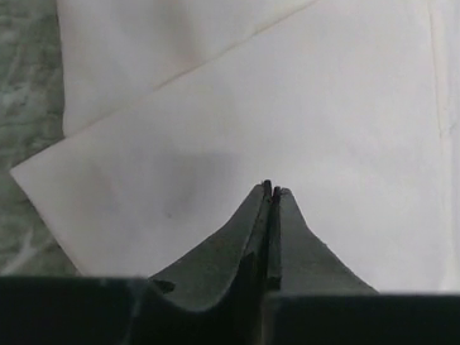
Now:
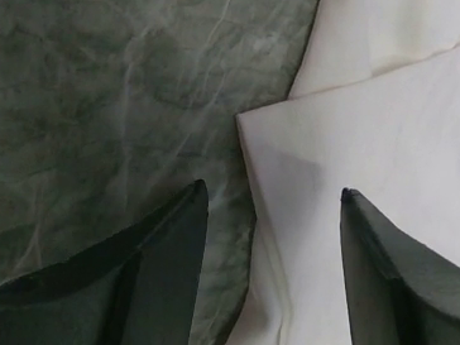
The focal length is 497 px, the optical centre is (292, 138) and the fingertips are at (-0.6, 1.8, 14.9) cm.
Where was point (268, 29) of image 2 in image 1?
[14, 82]
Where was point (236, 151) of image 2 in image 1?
[27, 202]
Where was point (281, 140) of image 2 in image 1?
[67, 181]
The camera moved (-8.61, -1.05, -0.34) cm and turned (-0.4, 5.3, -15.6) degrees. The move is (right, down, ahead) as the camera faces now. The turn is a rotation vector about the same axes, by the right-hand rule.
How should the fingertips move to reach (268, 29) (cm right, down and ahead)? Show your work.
Match in image 1: (14, 82)
Lens distortion: small
Corrected for the turn = (14, 82) rotated by (0.4, -5.3, 15.6) degrees = (-22, -8)
Shift in x = -22 - 268 = -290 px
Pixels from centre = -22 - 292 = -314 px
Depth = (focal length × move right - pixels from centre × move ahead) / shift = (497 × (-8.61) - (-314) × (-0.34)) / (-290) = (-4279.17 - 106.76) / (-290) = -4385.93 / (-290) = 15.1 cm
Right of the camera = (x - centre x) × depth / focal length = (268 - 292) × 15.1 / 497 = -0.7 cm
Down from the camera = (y - centre y) × depth / focal length = (29 - 138) × 15.1 / 497 = -3.3 cm
From the fingertips = (right, down, depth) - fingertips = (-0.7, -3.3, 15.1) - (-0.6, 1.8, 14.9) = (-0.1, -5.1, 0.2) cm
Between the fingers? no
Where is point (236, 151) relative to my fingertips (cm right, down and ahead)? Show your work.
Match in image 1: (27, 202)
Lens distortion: small
Corrected for the turn = (27, 202) rotated by (0.4, -5.3, 15.6) degrees = (-42, 118)
Shift in x = -42 - 236 = -278 px
Pixels from centre = -42 - 292 = -334 px
Depth = (focal length × move right - pixels from centre × move ahead) / shift = (497 × (-8.61) - (-334) × (-0.34)) / (-278) = (-4279.17 - 113.56) / (-278) = -4392.73 / (-278) = 15.8 cm
Right of the camera = (x - centre x) × depth / focal length = (236 - 292) × 15.8 / 497 = -1.8 cm
Down from the camera = (y - centre y) × depth / focal length = (151 - 138) × 15.8 / 497 = 0.4 cm
From the fingertips = (right, down, depth) - fingertips = (-1.8, 0.4, 15.8) - (-0.6, 1.8, 14.9) = (-1.2, -1.4, 0.9) cm
Between the fingers? no
